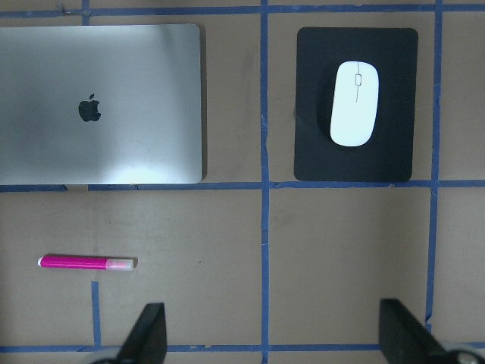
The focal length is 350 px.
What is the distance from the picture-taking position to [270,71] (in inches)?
19.15

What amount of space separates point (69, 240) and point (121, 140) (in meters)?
0.17

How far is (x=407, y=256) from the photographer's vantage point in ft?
1.67

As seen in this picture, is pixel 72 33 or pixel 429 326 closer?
pixel 72 33

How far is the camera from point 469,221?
1.657 feet

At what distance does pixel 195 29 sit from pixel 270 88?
0.13 metres

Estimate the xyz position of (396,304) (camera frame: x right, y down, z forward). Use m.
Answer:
(0.059, 0.048, 0.138)

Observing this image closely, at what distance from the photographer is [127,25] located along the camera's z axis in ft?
1.57

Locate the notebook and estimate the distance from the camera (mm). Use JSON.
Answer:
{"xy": [98, 45], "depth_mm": 477}

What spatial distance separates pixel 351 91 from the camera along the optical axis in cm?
46.5

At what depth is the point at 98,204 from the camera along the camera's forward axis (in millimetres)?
504

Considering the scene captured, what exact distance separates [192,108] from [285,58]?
145 millimetres

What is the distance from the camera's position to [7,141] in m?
0.49

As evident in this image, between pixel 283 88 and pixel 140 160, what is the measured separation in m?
0.22

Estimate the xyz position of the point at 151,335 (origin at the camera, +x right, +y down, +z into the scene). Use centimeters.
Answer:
(-3.3, 5.4, 12.5)

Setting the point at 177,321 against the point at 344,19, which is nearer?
the point at 344,19

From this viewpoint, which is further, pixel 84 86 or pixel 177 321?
pixel 177 321

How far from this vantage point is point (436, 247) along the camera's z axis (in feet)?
1.67
